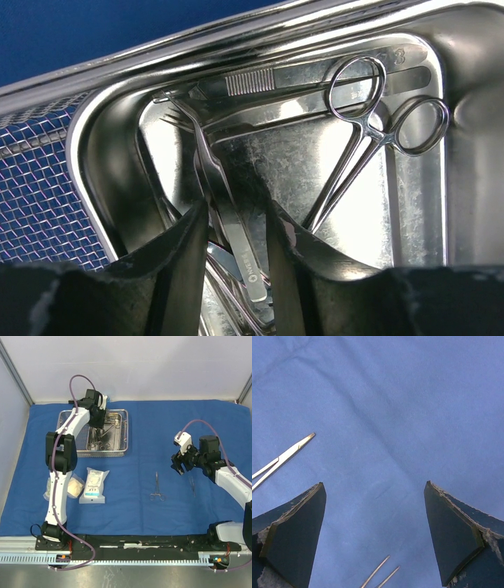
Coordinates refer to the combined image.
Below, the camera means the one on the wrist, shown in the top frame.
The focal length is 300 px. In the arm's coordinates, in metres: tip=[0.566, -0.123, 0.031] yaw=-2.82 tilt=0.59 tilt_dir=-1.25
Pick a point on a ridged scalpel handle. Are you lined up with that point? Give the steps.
Ridged scalpel handle: pixel (267, 82)
Spot straight below the gripper: (235, 205)
Gap right in the picture ≈ 0.015 m
Gap up in the picture ≈ 0.059 m
Picture right, in the arm's axes = (cos(yaw), sin(yaw)) = (cos(-2.82), sin(-2.82)) = (-0.949, -0.316)
Picture up, in the arm's axes = (-sin(yaw), cos(yaw)) = (0.316, -0.949)
Move = gap right * picture right + gap up * picture up = 0.015 * (-0.949, -0.316) + 0.059 * (0.316, -0.949) = (0.004, -0.061) m
Goal = tip + move = (0.566, -0.123) + (0.004, -0.061) = (0.570, -0.184) m
Length of the move = sqrt(0.004^2 + (-0.061)^2) = 0.061 m
Lined up (within 0.02 m)? 0.061 >= 0.02, so no
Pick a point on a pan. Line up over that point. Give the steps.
Pan: pixel (477, 161)
Spot straight below the gripper: (235, 205)
Gap right in the picture ≈ 0.108 m
Gap up in the picture ≈ 0.025 m
Picture right, in the arm's axes = (cos(yaw), sin(yaw)) = (cos(-2.82), sin(-2.82)) = (-0.949, -0.316)
Picture up, in the arm's axes = (-sin(yaw), cos(yaw)) = (0.316, -0.949)
Move = gap right * picture right + gap up * picture up = 0.108 * (-0.949, -0.316) + 0.025 * (0.316, -0.949) = (-0.095, -0.058) m
Goal = tip + move = (0.566, -0.123) + (-0.095, -0.058) = (0.471, -0.181) m
Length of the move = sqrt((-0.095)^2 + (-0.058)^2) = 0.111 m
Already lined up (within 0.02 m)? 0.111 >= 0.02, so no
